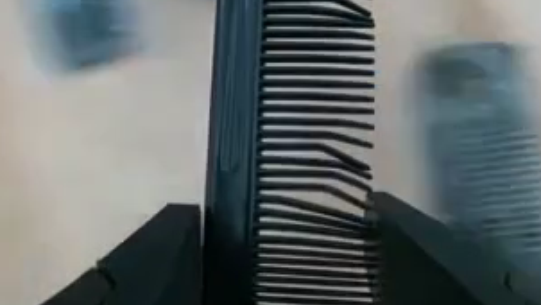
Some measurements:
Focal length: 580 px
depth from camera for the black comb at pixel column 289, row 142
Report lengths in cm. 9.9 centimeters.
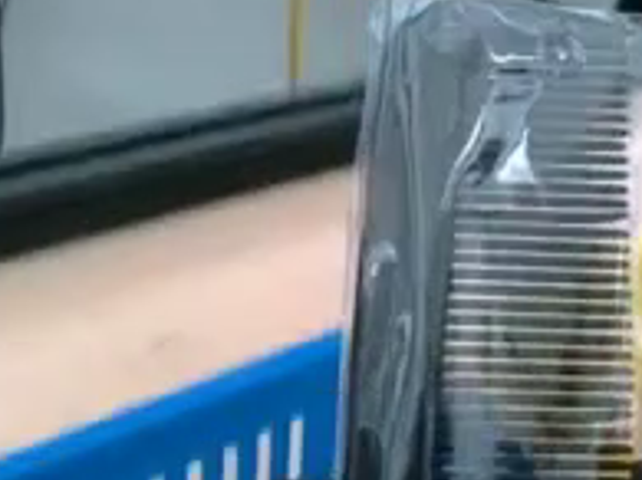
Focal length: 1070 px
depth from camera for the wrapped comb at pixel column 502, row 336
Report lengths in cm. 10.6 centimeters.
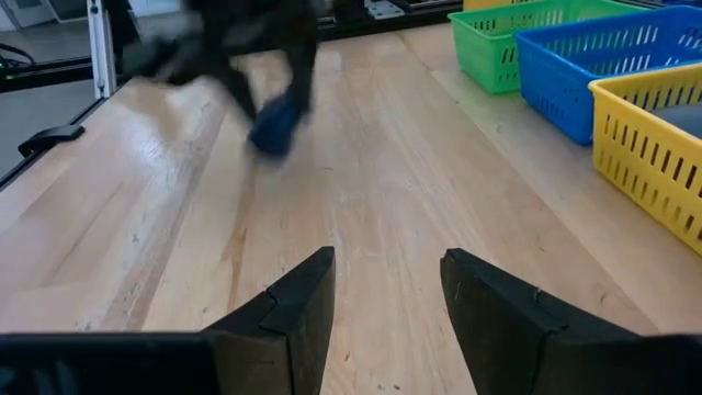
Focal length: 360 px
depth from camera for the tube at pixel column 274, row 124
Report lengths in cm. 24.0 centimeters.
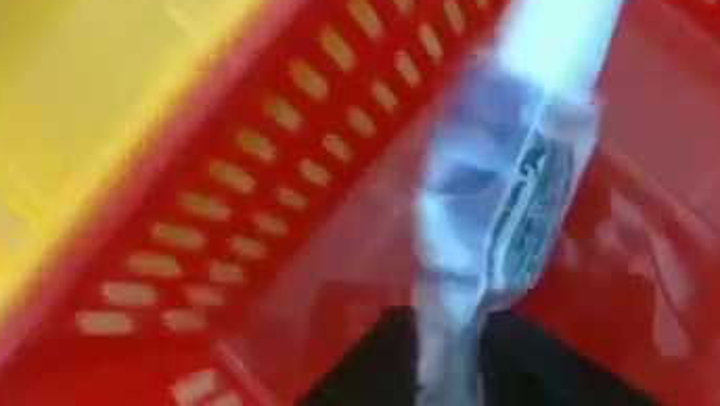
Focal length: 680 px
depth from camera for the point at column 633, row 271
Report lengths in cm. 13.6 centimeters.
